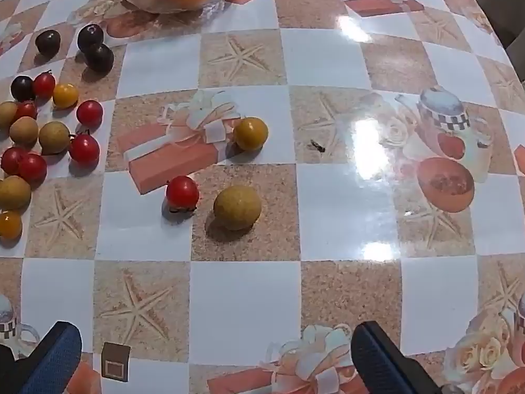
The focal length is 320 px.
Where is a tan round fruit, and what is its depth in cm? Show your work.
Location: (238, 203)
Endpoints: (213, 207), (261, 207)
Apparent size = 261 - 213 = 48 px
True size: about 2.7 cm
Depth = focal length * true size / apparent size = 320 * 2.7 / 48 = 18.0 cm
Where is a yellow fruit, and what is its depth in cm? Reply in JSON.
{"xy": [250, 132], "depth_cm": 19.1}
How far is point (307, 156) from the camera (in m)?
0.202
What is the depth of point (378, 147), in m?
0.197
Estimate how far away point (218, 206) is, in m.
0.183
